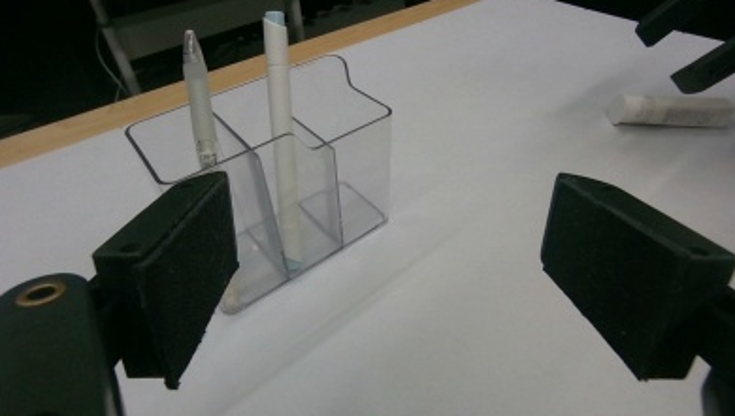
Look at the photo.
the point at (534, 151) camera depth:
34.4 cm
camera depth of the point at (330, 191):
23.0 cm
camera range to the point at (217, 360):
21.6 cm
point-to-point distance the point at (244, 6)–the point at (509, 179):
177.9 cm
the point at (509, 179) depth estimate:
31.8 cm
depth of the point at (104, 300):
6.6 cm
